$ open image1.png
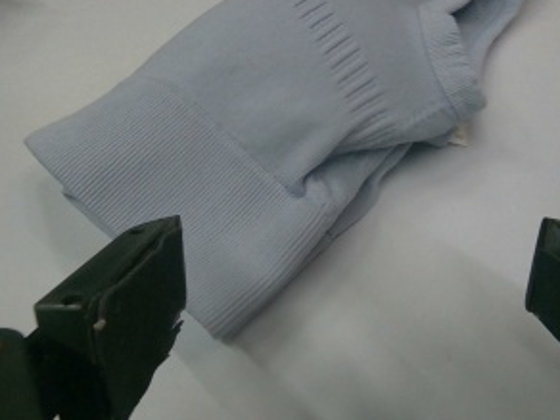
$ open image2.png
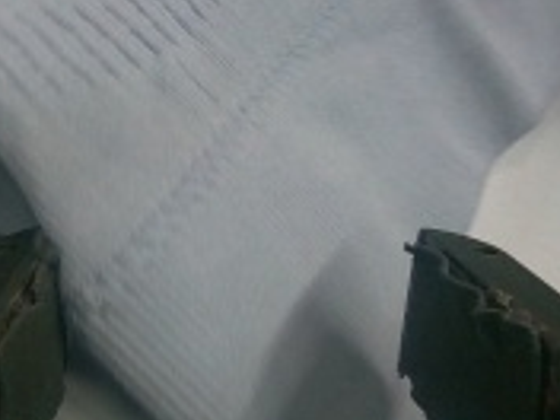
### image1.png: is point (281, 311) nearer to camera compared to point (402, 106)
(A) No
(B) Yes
B

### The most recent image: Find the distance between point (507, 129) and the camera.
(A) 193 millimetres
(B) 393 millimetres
A

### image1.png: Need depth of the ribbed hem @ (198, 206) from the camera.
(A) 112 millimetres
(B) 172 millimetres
B

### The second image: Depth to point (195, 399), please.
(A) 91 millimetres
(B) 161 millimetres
A

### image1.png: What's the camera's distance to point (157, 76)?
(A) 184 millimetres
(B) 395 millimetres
A

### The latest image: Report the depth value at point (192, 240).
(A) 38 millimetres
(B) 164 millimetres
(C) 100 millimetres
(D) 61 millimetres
C

